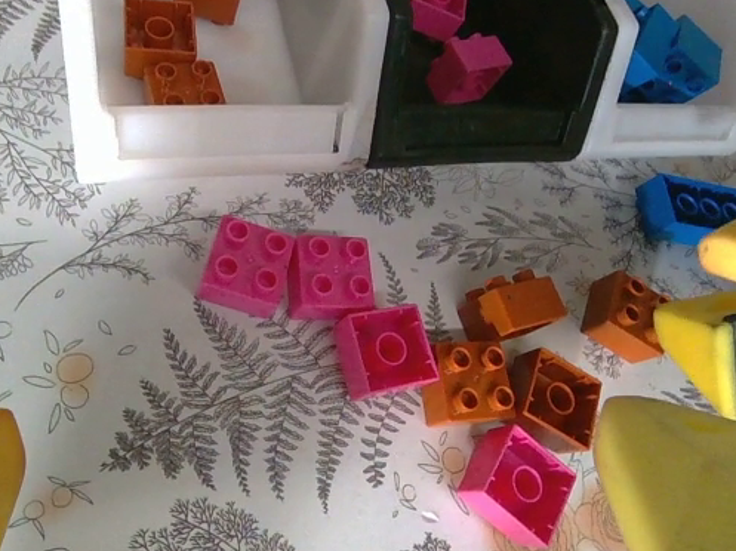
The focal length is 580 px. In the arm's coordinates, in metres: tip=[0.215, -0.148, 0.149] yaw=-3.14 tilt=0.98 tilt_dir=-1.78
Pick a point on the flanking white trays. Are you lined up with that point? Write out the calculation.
Flanking white trays: at (218, 132)
Going straight down, the gripper lands at: (194, 488)
Error right in the picture ≈ -0.007 m (as if seen from straight overhead; perspective puts the point's pixel right of the landing spot)
Error up in the picture ≈ 0.124 m
Picture right, in the arm's axes = (cos(yaw), sin(yaw)) = (cos(-3.14), sin(-3.14)) = (-1.000, -0.002)
Picture up, in the arm's axes = (-sin(yaw), cos(yaw)) = (0.002, -1.000)
Move = error right × picture right + error up × picture up = -0.007 × (-1.000, -0.002) + 0.124 × (0.002, -1.000) = (0.007, -0.124) m
Target = tip + move = (0.215, -0.148) + (0.007, -0.124) = (0.222, -0.272) m
Length of the move = √(0.007² + (-0.124)²) = 0.124 m
Lined up (within 0.02 m)? 0.124 ≥ 0.02, so no
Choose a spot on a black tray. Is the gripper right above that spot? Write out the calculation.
Black tray: at (470, 137)
Going straight down, the gripper lands at: (194, 488)
Error right in the picture ≈ 0.110 m
Error up in the picture ≈ 0.148 m
Picture right, in the arm's axes = (cos(yaw), sin(yaw)) = (cos(-3.14), sin(-3.14)) = (-1.000, -0.002)
Picture up, in the arm's axes = (-sin(yaw), cos(yaw)) = (0.002, -1.000)
Move = error right × picture right + error up × picture up = 0.110 × (-1.000, -0.002) + 0.148 × (0.002, -1.000) = (-0.110, -0.148) m
Target = tip + move = (0.215, -0.148) + (-0.110, -0.148) = (0.105, -0.296) m
Length of the move = √((-0.110)² + (-0.148)²) = 0.184 m
Lined up (within 0.02 m)? 0.184 ≥ 0.02, so no
